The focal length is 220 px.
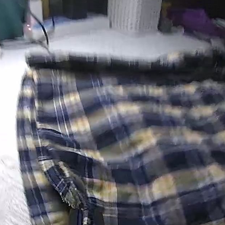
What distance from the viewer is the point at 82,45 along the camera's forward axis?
39.7 cm

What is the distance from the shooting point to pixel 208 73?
30.0 cm

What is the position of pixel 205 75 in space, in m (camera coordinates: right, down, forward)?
(0.134, -0.059, 0.299)

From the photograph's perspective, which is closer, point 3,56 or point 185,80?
point 185,80

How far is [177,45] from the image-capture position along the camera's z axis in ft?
1.518

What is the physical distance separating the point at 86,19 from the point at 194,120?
34.4cm

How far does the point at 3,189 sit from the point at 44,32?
12.99 inches

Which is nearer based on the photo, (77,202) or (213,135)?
(77,202)

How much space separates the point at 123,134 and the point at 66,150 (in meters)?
0.054

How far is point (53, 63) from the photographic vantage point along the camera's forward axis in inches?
10.73

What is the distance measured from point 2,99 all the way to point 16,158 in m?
0.102

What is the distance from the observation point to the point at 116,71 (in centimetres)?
29.1

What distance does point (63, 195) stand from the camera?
0.146m

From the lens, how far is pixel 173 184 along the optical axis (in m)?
0.152

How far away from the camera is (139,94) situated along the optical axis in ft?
0.832

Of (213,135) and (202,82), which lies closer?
(213,135)

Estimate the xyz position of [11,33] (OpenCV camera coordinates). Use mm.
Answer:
(-195, -170, 394)

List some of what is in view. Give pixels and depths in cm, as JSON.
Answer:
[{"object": "white basket", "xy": [135, 7], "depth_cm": 43.6}]
